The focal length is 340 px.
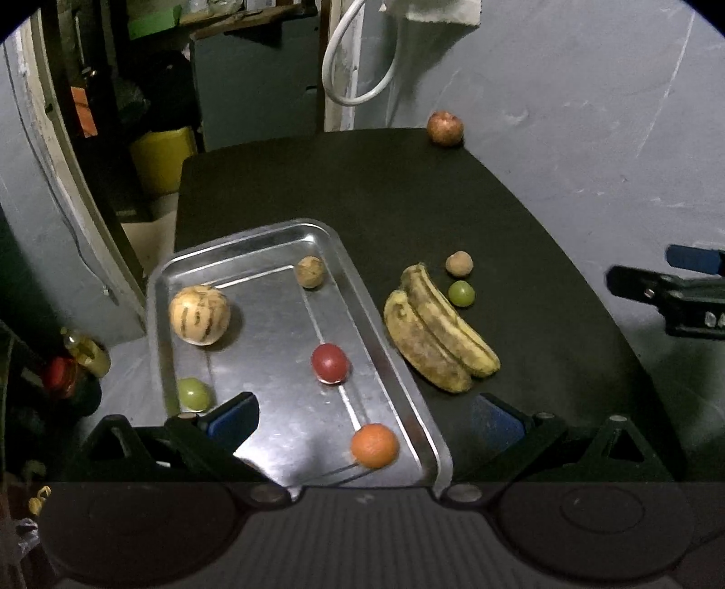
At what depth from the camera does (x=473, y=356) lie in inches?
10.46

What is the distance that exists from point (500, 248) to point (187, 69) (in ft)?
5.302

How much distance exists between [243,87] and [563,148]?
3.287 ft

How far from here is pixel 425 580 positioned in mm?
36

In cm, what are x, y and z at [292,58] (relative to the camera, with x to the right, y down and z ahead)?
(-24.3, -84.9, 85.8)

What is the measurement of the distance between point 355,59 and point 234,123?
565mm

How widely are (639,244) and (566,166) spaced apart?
5.69 inches

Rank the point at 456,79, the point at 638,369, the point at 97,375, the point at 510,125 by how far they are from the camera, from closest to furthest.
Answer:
the point at 638,369, the point at 510,125, the point at 456,79, the point at 97,375

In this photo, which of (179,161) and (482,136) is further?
(179,161)

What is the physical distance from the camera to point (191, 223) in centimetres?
36.2

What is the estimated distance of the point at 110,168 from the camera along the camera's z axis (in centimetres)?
106.4

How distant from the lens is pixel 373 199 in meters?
0.416

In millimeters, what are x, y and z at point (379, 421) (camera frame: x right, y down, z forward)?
(10, 85, 255)

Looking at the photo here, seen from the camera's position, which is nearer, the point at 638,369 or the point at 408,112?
the point at 638,369

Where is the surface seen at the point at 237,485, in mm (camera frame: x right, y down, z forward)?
(-27, 36, 60)

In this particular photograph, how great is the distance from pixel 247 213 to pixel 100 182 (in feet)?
2.497

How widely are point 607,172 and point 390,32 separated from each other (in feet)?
1.939

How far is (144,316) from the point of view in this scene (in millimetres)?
1014

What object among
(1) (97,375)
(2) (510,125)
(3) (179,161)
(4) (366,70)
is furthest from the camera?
(3) (179,161)

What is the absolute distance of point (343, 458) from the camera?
236mm

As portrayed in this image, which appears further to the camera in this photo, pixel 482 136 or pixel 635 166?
pixel 482 136

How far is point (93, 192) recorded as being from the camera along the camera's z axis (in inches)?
25.98

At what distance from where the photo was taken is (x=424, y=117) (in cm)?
62.5
